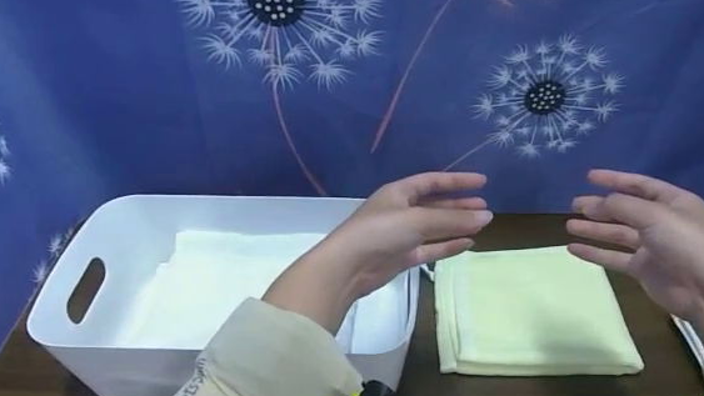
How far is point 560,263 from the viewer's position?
0.639 m

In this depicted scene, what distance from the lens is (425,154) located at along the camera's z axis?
2.195 feet

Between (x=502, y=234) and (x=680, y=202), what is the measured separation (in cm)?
33.3

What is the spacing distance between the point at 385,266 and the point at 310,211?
0.301 metres

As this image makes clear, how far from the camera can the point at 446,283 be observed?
0.606m

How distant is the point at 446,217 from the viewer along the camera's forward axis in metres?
0.366

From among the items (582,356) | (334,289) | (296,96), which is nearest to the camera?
(334,289)

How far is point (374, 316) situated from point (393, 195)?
0.242 meters

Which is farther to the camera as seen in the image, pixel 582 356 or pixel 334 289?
pixel 582 356

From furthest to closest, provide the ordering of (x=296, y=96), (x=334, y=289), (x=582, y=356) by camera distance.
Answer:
(x=296, y=96) > (x=582, y=356) > (x=334, y=289)

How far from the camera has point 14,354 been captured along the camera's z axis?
562 mm

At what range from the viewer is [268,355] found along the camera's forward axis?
29.6 cm

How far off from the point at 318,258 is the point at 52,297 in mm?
273

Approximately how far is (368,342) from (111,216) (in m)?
0.282

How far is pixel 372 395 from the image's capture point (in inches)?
12.96

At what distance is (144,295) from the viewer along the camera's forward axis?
0.578 meters

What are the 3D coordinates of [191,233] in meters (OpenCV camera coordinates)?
(-0.164, 0.041, 0.604)

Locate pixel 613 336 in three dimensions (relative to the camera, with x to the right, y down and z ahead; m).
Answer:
(0.253, 0.147, 0.534)

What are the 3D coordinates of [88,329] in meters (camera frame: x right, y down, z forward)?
(-0.234, 0.130, 0.513)

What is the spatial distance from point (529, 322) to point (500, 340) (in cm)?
4.1

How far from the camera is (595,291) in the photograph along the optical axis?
0.588m
